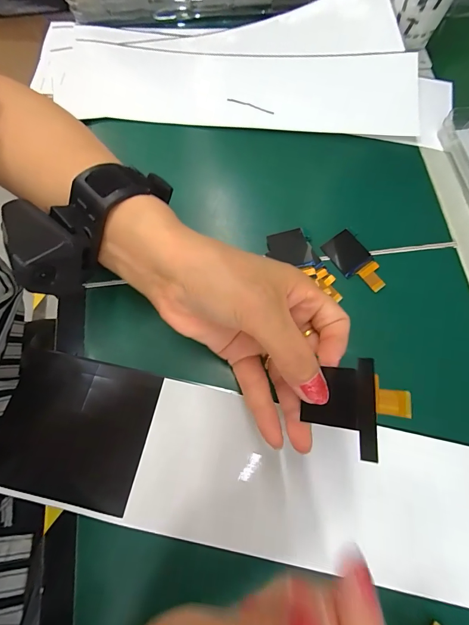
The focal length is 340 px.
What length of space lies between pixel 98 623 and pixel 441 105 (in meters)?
0.484

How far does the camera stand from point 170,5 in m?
0.296

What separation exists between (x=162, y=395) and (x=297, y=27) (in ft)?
1.128

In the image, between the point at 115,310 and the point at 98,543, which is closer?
the point at 98,543

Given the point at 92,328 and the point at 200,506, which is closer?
the point at 200,506

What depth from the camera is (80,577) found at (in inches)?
8.31

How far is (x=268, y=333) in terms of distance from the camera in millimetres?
159

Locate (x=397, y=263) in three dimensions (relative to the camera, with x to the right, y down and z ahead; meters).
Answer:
(0.125, -0.039, 0.248)

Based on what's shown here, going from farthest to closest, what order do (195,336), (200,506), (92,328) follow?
1. (92,328)
2. (200,506)
3. (195,336)

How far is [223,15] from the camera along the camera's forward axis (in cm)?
30.7

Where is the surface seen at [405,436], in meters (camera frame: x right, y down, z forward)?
(0.111, 0.078, 0.221)

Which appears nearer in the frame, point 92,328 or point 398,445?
point 398,445

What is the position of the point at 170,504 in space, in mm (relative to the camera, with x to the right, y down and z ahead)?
(-37, 113, 219)

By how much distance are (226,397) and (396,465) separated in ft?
0.375

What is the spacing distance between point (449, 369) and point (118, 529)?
0.773 ft

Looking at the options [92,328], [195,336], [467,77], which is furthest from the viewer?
[467,77]

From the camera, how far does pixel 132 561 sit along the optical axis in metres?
0.210

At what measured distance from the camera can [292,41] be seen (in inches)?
11.29

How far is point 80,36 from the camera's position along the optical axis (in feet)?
0.991

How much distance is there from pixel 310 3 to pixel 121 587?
0.472 meters

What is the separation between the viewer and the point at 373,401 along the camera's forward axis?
0.509ft

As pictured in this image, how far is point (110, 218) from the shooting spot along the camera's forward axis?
0.629 feet
